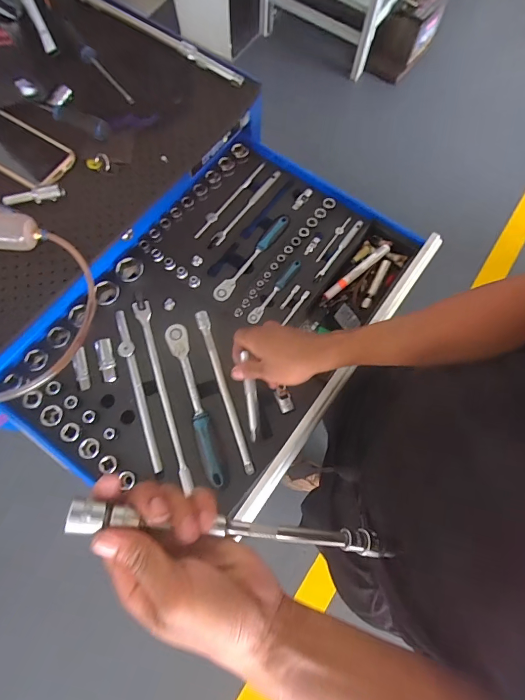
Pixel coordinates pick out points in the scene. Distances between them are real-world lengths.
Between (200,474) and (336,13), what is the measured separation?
85.18 inches

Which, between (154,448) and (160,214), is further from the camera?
(160,214)

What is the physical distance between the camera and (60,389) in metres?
0.536

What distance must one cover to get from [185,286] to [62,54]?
436 mm

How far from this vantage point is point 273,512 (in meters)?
0.819

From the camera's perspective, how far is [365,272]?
624 millimetres

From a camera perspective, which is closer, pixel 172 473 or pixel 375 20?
pixel 172 473

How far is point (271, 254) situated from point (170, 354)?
23.1 centimetres

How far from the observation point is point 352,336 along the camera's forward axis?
16.79 inches

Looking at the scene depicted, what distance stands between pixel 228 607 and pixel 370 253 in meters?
0.552

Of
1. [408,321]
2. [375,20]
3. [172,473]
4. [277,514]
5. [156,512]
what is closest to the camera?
[156,512]

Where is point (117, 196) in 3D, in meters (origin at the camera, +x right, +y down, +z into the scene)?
(-0.212, -0.225, 0.552)

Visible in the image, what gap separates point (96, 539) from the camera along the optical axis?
0.245 meters

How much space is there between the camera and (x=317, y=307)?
61.2cm

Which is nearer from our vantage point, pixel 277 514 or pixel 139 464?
pixel 139 464

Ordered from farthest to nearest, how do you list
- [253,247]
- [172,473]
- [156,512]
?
1. [253,247]
2. [172,473]
3. [156,512]

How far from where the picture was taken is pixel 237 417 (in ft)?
1.775

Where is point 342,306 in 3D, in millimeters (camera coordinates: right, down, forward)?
(125, -68, 589)

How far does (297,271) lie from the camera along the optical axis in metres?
0.606

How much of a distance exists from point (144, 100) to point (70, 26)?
0.657 feet

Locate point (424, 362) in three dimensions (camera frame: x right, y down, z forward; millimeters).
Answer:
(181, 14, 422)

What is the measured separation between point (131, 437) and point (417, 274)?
48.4 centimetres

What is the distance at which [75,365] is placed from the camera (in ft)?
1.817
